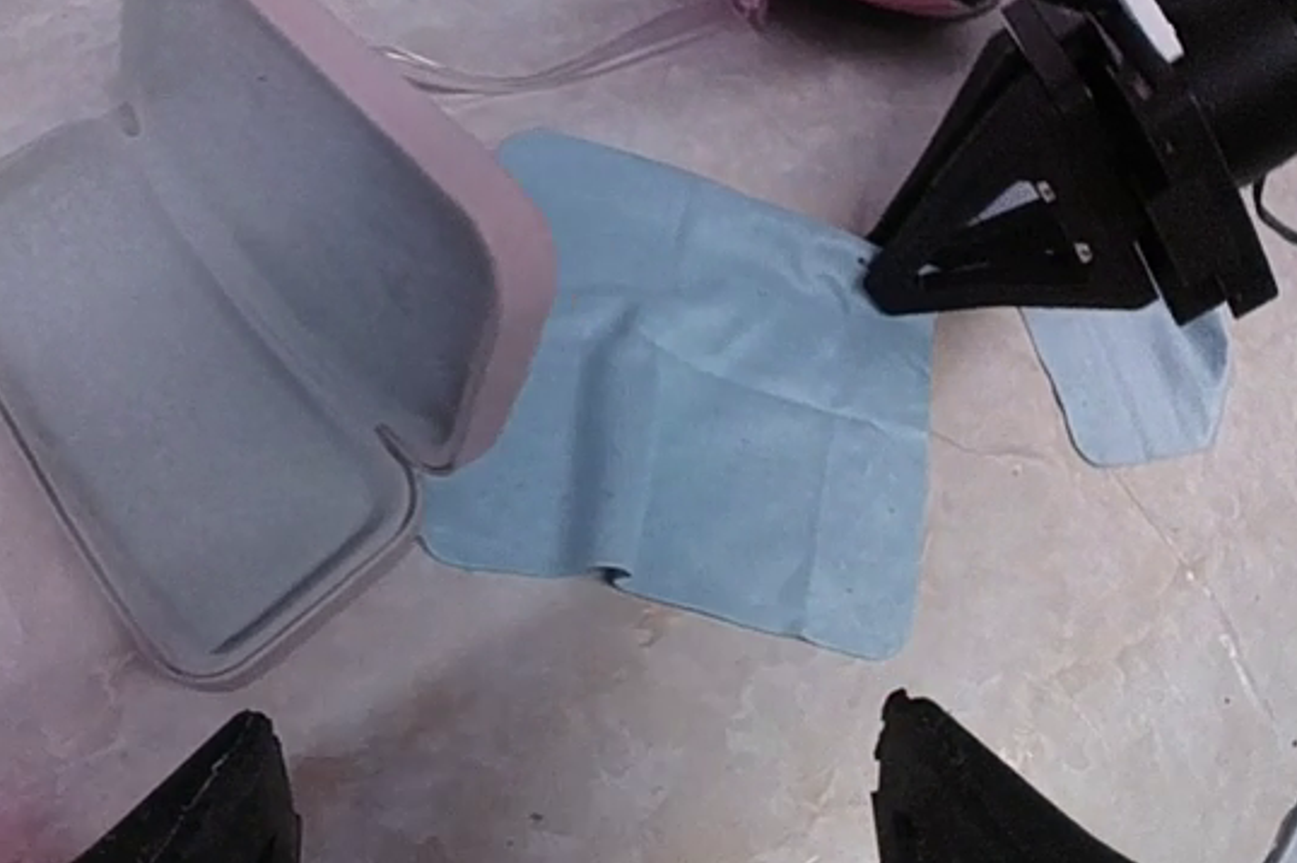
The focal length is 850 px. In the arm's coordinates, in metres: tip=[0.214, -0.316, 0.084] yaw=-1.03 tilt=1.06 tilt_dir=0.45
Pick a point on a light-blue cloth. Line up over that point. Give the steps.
Light-blue cloth: at (712, 447)
Where the gripper would land: (526, 791)
Gap right in the picture ≈ 0.045 m
Gap up in the picture ≈ 0.081 m
Picture right, in the arm's axes = (cos(yaw), sin(yaw)) = (cos(-1.03), sin(-1.03)) = (0.515, -0.857)
Picture up, in the arm's axes = (-sin(yaw), cos(yaw)) = (0.857, 0.515)
Move = gap right × picture right + gap up × picture up = 0.045 × (0.515, -0.857) + 0.081 × (0.857, 0.515) = (0.093, 0.003) m
New position = tip + move = (0.214, -0.316) + (0.093, 0.003) = (0.307, -0.313) m
Distance to move = √(0.093² + 0.003²) = 0.093 m
Lined up before the move (within 0.02 m)? 0.093 ≥ 0.02, so no
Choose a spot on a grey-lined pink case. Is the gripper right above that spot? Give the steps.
Grey-lined pink case: at (247, 297)
Where the gripper would land: (526, 791)
Gap right in the picture ≈ -0.075 m
Gap up in the picture ≈ 0.116 m
Picture right, in the arm's axes = (cos(yaw), sin(yaw)) = (cos(-1.03), sin(-1.03)) = (0.515, -0.857)
Picture up, in the arm's axes = (-sin(yaw), cos(yaw)) = (0.857, 0.515)
Move = gap right × picture right + gap up × picture up = -0.075 × (0.515, -0.857) + 0.116 × (0.857, 0.515) = (0.061, 0.124) m
New position = tip + move = (0.214, -0.316) + (0.061, 0.124) = (0.275, -0.192) m
Distance to move = √(0.061² + 0.124²) = 0.138 m
Lined up (within 0.02 m)? 0.138 ≥ 0.02, so no
